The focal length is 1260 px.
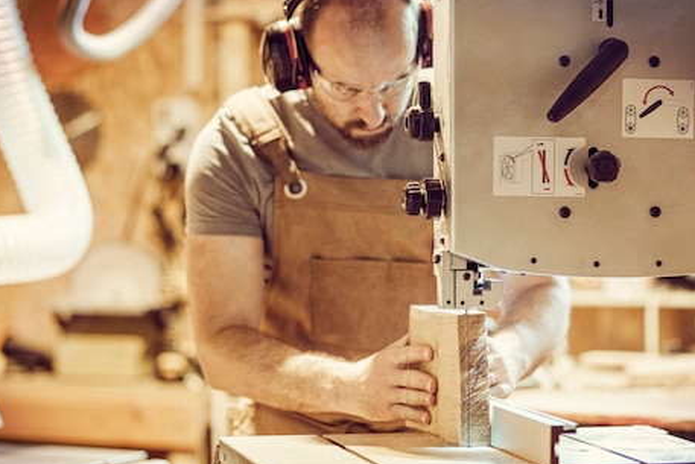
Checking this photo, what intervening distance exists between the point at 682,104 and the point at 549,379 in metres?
2.06

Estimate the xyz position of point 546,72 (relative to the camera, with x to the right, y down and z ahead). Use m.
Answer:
(0.27, -0.21, 1.69)

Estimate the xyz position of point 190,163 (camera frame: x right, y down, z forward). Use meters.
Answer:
(-0.29, -0.13, 2.36)

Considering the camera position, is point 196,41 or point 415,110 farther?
point 196,41

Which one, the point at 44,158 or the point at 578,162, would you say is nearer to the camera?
the point at 578,162

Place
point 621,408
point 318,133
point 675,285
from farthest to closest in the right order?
point 675,285
point 621,408
point 318,133

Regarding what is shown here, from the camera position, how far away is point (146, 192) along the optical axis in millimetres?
5041

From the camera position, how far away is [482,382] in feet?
5.74

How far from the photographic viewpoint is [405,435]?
5.95 feet

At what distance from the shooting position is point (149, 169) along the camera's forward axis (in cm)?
504

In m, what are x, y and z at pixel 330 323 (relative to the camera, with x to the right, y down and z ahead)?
(-0.03, 0.17, 2.37)

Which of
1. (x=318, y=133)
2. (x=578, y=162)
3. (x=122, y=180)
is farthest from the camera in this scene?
(x=122, y=180)

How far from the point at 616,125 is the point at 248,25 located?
3103 millimetres

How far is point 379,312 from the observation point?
7.79 feet

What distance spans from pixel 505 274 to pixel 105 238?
2.89m

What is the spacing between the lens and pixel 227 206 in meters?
2.31

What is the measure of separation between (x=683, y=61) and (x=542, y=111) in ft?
0.72

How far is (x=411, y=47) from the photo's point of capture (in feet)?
7.19

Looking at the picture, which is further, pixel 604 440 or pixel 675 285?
pixel 675 285

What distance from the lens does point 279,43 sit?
2228mm

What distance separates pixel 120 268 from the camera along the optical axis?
16.2ft

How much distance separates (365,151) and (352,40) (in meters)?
0.29

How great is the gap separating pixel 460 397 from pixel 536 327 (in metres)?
0.65
